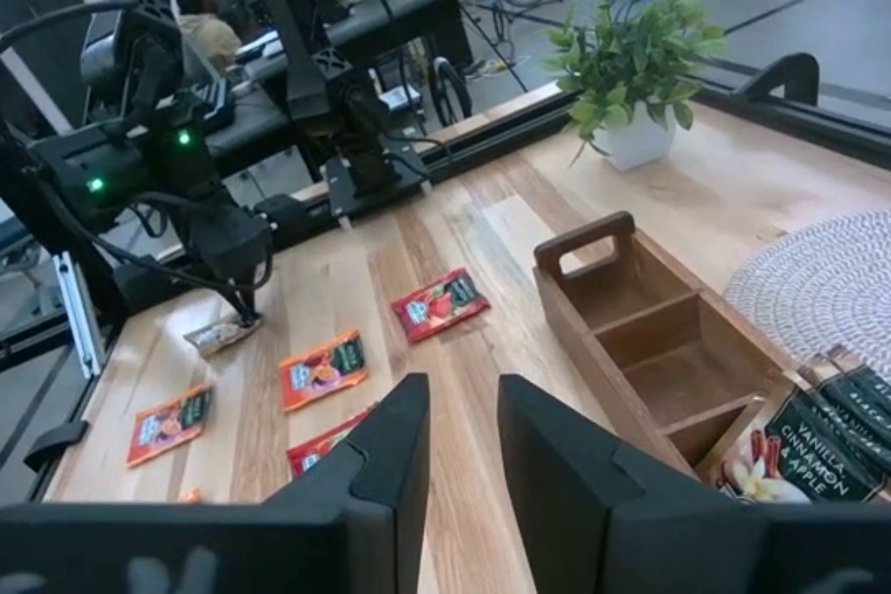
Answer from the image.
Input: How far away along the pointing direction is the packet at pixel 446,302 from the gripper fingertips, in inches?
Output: 13.0 in
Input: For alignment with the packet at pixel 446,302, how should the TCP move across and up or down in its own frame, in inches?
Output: right 0.7 in; down 4.2 in
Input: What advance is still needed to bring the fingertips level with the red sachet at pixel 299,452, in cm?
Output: 22.5 cm
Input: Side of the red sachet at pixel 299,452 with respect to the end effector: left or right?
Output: left
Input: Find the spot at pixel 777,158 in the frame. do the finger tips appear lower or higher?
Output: lower
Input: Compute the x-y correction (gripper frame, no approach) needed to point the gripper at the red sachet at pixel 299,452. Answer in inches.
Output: left 3.6 in; down 7.1 in
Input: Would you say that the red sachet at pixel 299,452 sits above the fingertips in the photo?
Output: no
